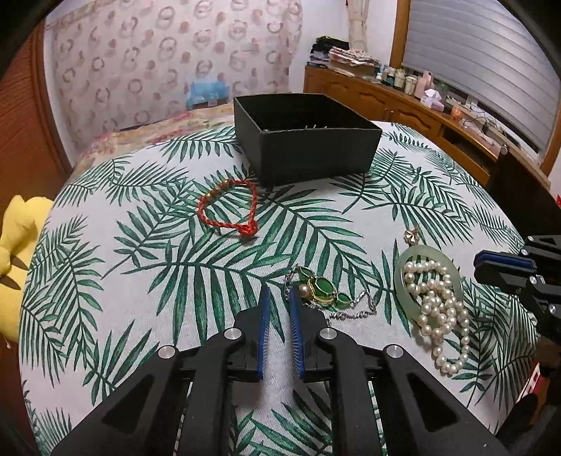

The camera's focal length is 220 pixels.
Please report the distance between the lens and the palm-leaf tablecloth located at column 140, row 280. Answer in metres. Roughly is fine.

0.13 m

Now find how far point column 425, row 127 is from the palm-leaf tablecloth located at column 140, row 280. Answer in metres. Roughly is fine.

1.43 m

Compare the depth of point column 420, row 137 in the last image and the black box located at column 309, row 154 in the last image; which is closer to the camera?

the black box located at column 309, row 154 in the last image

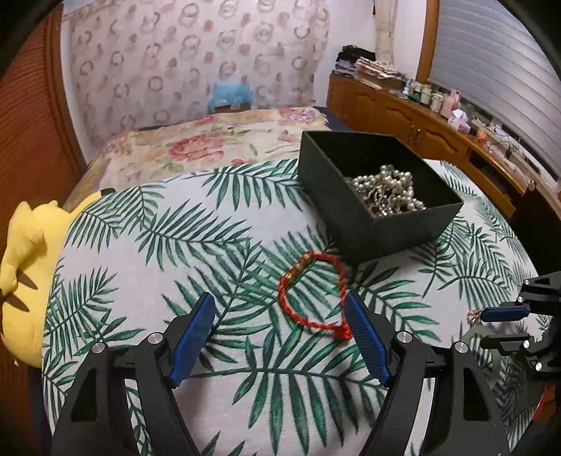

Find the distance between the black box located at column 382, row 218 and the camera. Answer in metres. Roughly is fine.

0.12 m

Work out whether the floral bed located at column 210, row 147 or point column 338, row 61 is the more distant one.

point column 338, row 61

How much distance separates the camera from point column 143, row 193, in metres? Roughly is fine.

0.21 m

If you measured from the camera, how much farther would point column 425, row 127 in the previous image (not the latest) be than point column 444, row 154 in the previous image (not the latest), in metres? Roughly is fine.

0.63 m

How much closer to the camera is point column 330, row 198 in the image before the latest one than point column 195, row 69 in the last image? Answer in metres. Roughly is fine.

1.08 m

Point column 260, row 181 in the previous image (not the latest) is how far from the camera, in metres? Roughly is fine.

0.19 m

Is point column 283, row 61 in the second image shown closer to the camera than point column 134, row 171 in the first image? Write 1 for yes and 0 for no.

0

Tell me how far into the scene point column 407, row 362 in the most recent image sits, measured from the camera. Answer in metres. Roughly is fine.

0.06 m

